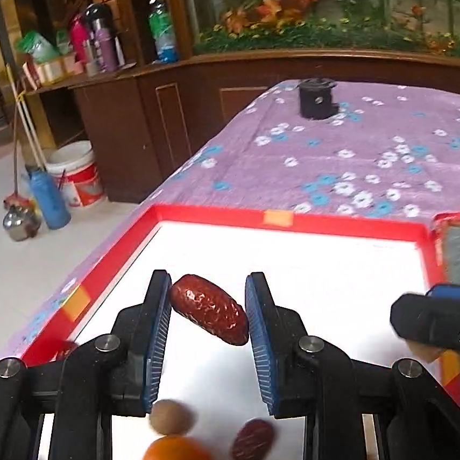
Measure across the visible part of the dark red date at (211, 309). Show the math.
Real span ≈ 1.5 cm
Endpoints: (200, 327), (224, 290)
Span in the image = sqrt((224 - 200)^2 + (327 - 290)^2) = 44 px
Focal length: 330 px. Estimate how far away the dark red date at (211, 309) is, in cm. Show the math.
Distance = focal length * real span / span in the image = 330 * 1.5 / 44 = 11.2 cm
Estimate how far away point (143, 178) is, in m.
1.694
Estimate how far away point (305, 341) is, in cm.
7.7
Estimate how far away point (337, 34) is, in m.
1.172
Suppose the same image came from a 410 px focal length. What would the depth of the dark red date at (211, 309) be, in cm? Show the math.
Distance = focal length * real span / span in the image = 410 * 1.5 / 44 = 14.0 cm
